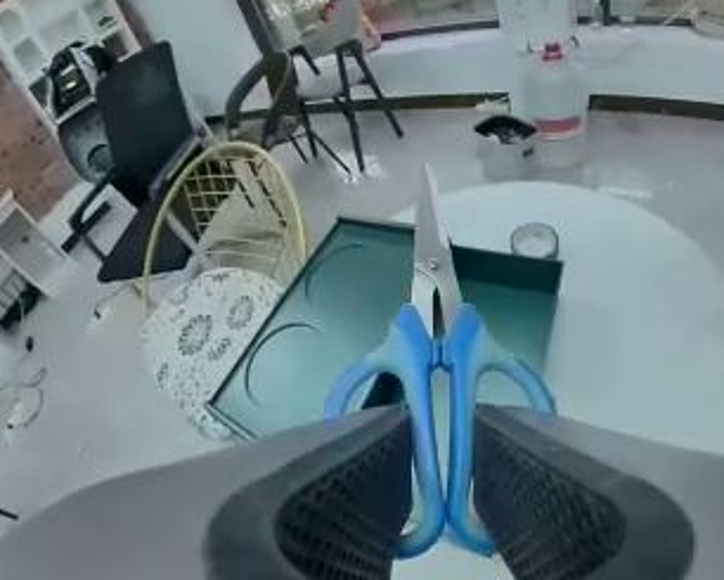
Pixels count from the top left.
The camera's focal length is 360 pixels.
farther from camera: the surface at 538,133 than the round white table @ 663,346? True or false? true
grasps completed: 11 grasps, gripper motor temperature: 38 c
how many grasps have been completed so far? 11 grasps have been completed so far.
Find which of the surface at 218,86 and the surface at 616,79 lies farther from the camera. the surface at 218,86
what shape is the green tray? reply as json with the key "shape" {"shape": "rectangular"}
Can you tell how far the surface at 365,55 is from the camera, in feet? about 7.2 feet
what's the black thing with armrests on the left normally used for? sitting on
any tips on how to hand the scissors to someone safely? close the blades first and offer them handle first so nobody touches the sharp tip.
